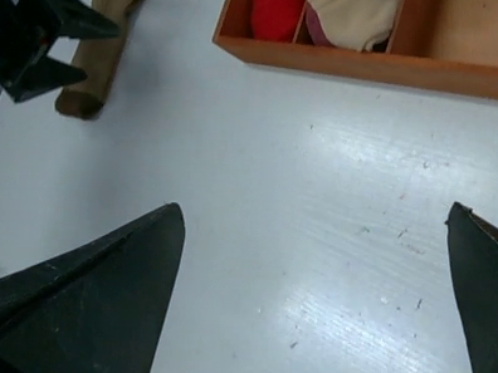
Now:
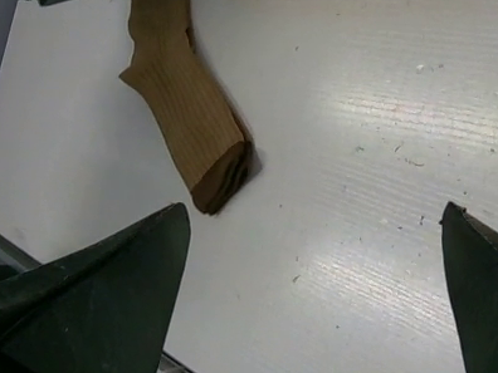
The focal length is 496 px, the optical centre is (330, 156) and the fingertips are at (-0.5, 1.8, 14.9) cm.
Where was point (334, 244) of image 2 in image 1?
[334, 316]
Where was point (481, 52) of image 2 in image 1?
[484, 156]
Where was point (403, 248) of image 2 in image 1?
[399, 327]
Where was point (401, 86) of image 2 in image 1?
[409, 176]
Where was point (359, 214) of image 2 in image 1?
[360, 291]
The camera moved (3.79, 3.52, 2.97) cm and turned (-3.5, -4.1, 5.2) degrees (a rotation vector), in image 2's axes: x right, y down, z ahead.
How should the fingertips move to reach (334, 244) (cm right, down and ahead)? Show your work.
In image 1: (334, 316)
Lens distortion: small
With the camera's turn undone = (334, 316) rotated by (3.5, 4.1, -5.2) degrees = (382, 281)
Disparity in x = 382 - 334 = 48 px
Pixels from centre = 382 - 330 = 52 px
Depth = (focal length * move right - pixels from centre * move ahead) / disparity = (496 * 3.79 - 52 * 2.97) / 48 = (1879.84 - 154.44) / 48 = 1725.4 / 48 = 35.9 cm
Right of the camera = (x - centre x) * depth / focal length = (334 - 330) * 35.9 / 496 = 0.3 cm
Down from the camera = (y - centre y) * depth / focal length = (244 - 156) * 35.9 / 496 = 6.4 cm
Offset = (right, down, depth) - fingertips = (0.3, 6.4, 35.9) - (-0.5, 1.8, 14.9) = (0.8, 4.6, 21.0) cm
Between the fingers? no
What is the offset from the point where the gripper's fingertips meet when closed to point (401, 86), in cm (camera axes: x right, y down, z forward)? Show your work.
In image 1: (409, 176)
Lens distortion: small
With the camera's turn undone = (409, 176) rotated by (3.5, 4.1, -5.2) degrees = (446, 137)
Disparity in y = 137 - 86 = 51 px
Pixels from centre = 137 - 156 = -19 px
Depth = (focal length * move down - pixels from centre * move ahead) / disparity = (496 * 3.52 - (-19) * 2.97) / 51 = (1745.92 - (-56.43)) / 51 = 1802.35 / 51 = 35.3 cm
Right of the camera = (x - centre x) * depth / focal length = (401 - 330) * 35.3 / 496 = 5.1 cm
Down from the camera = (y - centre y) * depth / focal length = (86 - 156) * 35.3 / 496 = -5.0 cm
Offset = (right, down, depth) - fingertips = (5.1, -5.0, 35.3) - (-0.5, 1.8, 14.9) = (5.6, -6.8, 20.4) cm
Between the fingers? no
